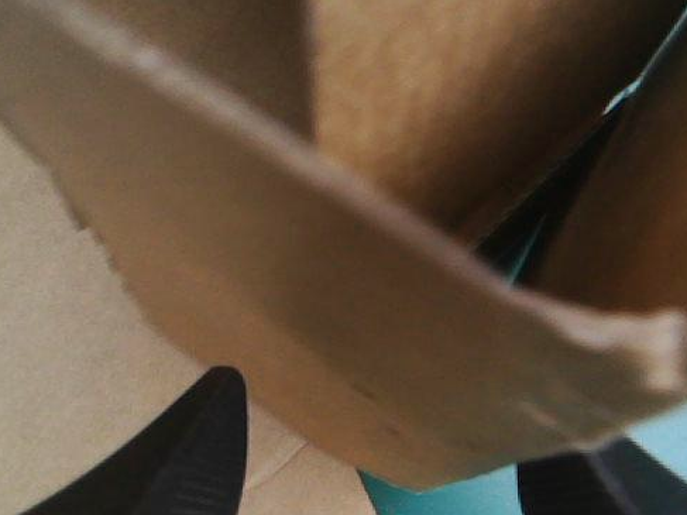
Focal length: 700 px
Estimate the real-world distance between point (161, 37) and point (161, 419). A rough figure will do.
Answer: 196 mm
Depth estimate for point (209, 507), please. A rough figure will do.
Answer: 101 mm
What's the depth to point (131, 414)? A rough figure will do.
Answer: 224 mm
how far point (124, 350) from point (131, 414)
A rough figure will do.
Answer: 20 mm
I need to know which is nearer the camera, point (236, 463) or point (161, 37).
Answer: point (236, 463)
